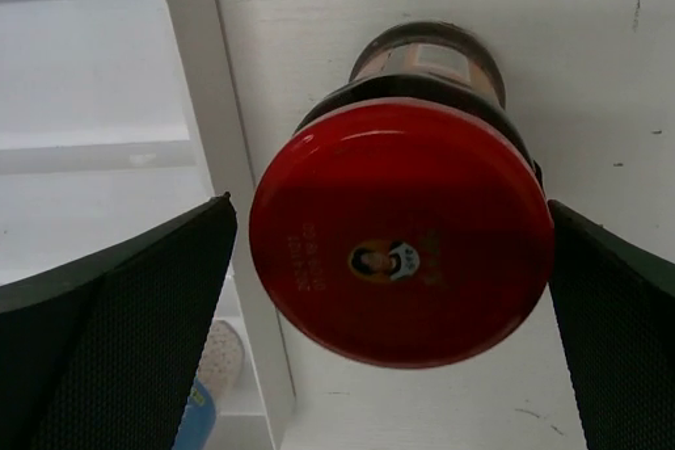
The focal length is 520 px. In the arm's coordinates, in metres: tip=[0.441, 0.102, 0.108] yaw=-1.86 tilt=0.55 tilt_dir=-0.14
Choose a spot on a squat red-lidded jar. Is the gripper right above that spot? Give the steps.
Squat red-lidded jar: at (403, 228)
Spot straight below the gripper: (386, 209)
Gap right in the picture ≈ 0.009 m
Gap up in the picture ≈ 0.014 m, after correcting for the viewing angle (in raw pixels, the point is below the landing spot)
Picture right, in the arm's axes = (cos(yaw), sin(yaw)) = (cos(-1.86), sin(-1.86)) = (-0.285, -0.958)
Picture up, in the arm's axes = (-sin(yaw), cos(yaw)) = (0.958, -0.285)
Move = gap right * picture right + gap up * picture up = 0.009 * (-0.285, -0.958) + 0.014 * (0.958, -0.285) = (0.011, -0.013) m
Target = tip + move = (0.441, 0.102) + (0.011, -0.013) = (0.452, 0.089) m
Length of the move = sqrt(0.011^2 + (-0.013)^2) = 0.017 m
Lined up (within 0.02 m)? 0.017 < 0.02, so yes
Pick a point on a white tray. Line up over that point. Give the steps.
White tray: at (114, 127)
Spot straight below the gripper: (386, 209)
Gap right in the picture ≈ -0.144 m
Gap up in the picture ≈ -0.007 m, after correcting for the viewing angle (in raw pixels, the point is above the landing spot)
Picture right, in the arm's axes = (cos(yaw), sin(yaw)) = (cos(-1.86), sin(-1.86)) = (-0.285, -0.958)
Picture up, in the arm's axes = (-sin(yaw), cos(yaw)) = (0.958, -0.285)
Move = gap right * picture right + gap up * picture up = -0.144 * (-0.285, -0.958) + (-0.007) * (0.958, -0.285) = (0.034, 0.140) m
Target = tip + move = (0.441, 0.102) + (0.034, 0.140) = (0.475, 0.242) m
Length of the move = sqrt(0.034^2 + 0.140^2) = 0.144 m
Lined up already (within 0.02 m)? 0.144 >= 0.02, so no
